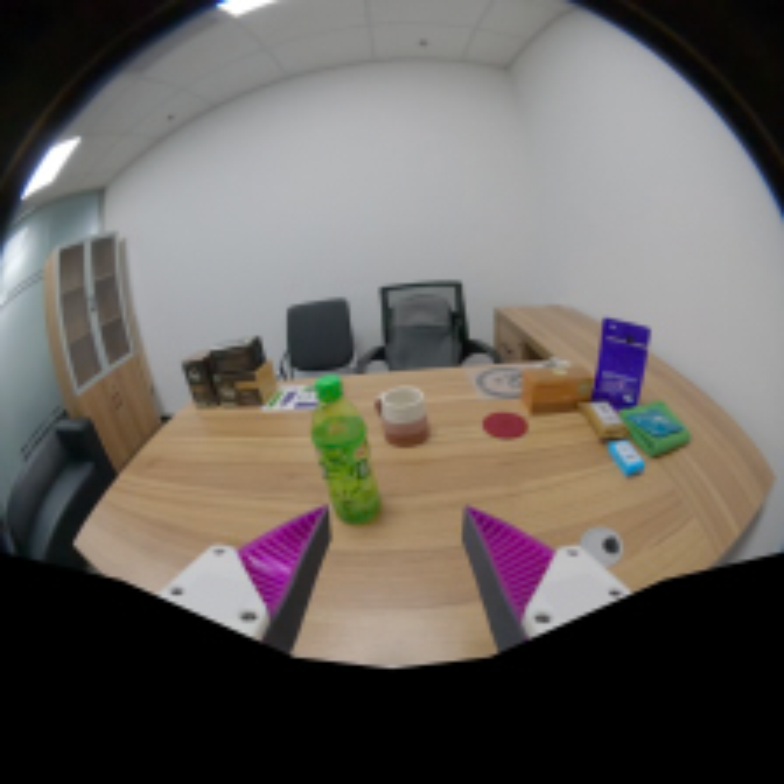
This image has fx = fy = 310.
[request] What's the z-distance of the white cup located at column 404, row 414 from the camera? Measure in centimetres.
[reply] I'd estimate 51cm.
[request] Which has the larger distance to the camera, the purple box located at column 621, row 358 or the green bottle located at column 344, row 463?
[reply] Probably the purple box.
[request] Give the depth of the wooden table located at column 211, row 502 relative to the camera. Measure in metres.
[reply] 0.43m, roughly.
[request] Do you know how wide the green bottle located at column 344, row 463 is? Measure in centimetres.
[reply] roughly 6cm
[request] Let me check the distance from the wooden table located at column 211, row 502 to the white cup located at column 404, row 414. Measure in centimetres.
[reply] About 37cm apart.
